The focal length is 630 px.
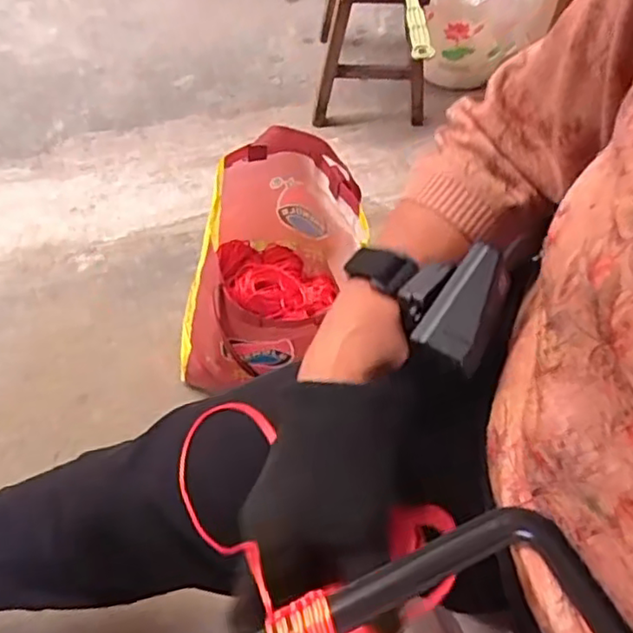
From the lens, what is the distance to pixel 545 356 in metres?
0.285

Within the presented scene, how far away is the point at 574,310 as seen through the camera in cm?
26.5

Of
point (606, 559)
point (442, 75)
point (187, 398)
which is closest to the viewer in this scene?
point (606, 559)

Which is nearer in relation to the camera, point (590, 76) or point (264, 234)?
point (590, 76)

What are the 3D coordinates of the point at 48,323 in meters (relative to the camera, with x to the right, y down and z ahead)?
(-0.408, 0.010, 0.944)

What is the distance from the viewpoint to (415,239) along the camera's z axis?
378 millimetres

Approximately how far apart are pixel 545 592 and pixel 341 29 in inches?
37.74

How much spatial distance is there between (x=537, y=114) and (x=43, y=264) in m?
0.880

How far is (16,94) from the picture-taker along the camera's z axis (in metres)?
1.257

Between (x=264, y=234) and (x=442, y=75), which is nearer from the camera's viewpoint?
(x=264, y=234)

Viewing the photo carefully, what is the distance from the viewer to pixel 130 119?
1.223 meters

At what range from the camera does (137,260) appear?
3.349 feet

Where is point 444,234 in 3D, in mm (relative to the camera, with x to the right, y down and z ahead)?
(74, -48, 370)

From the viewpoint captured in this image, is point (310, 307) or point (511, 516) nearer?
point (511, 516)

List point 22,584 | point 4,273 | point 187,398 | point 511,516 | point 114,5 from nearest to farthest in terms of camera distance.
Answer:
point 511,516 < point 22,584 < point 187,398 < point 4,273 < point 114,5

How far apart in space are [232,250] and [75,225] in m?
0.388

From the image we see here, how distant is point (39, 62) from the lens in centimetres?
132.8

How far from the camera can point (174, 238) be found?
1.038m

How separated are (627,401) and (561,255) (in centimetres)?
6.7

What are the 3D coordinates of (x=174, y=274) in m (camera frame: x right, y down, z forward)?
(-0.228, -0.068, 1.001)

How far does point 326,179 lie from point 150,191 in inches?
18.66

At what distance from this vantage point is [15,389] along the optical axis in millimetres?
889

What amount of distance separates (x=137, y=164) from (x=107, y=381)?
45.5cm
